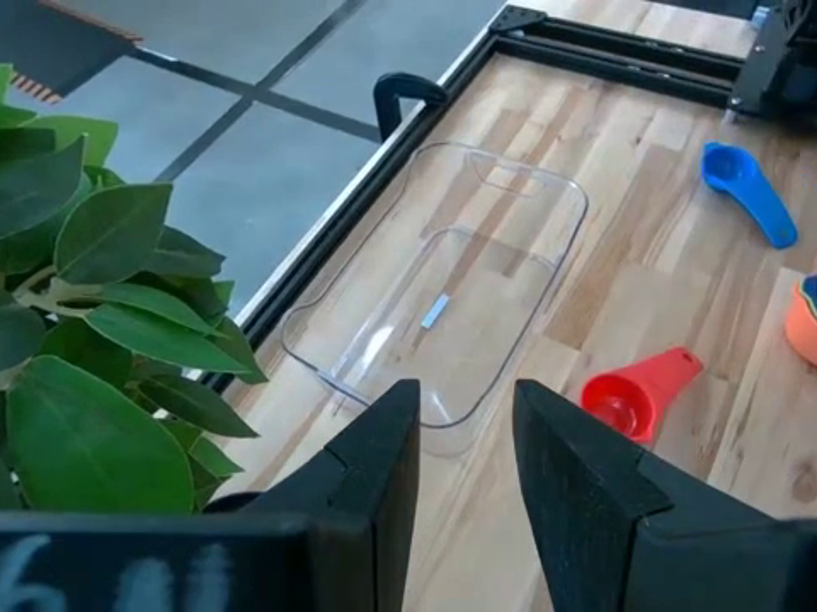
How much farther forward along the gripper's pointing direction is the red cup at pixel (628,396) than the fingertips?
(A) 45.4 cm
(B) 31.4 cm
B
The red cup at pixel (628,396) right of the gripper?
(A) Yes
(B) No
A
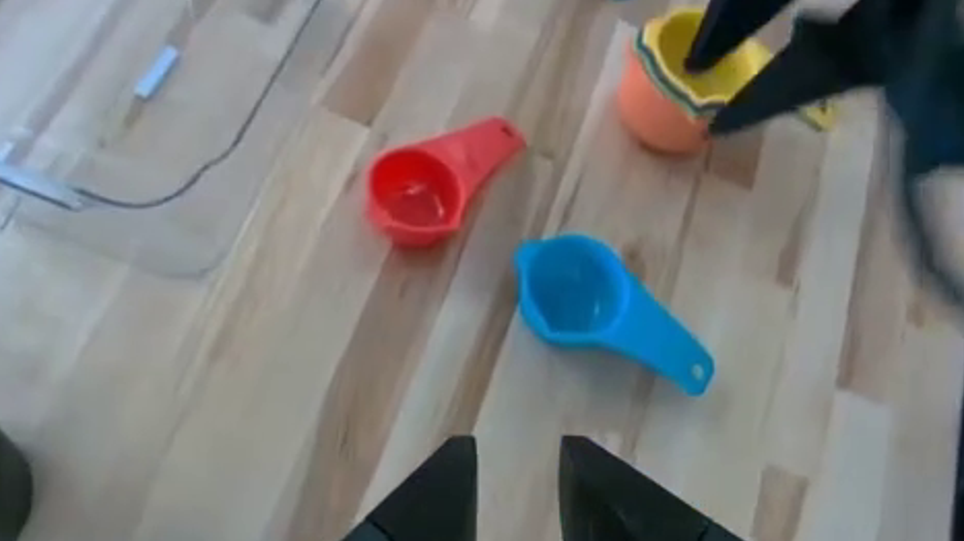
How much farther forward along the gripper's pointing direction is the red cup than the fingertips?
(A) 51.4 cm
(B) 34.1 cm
B
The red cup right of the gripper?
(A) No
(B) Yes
A
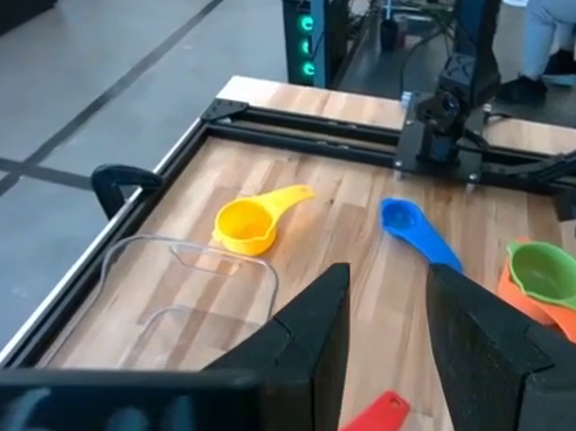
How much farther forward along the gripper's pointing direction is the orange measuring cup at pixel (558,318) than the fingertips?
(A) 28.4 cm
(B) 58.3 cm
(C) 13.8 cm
A
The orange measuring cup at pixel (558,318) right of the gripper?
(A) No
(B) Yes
B
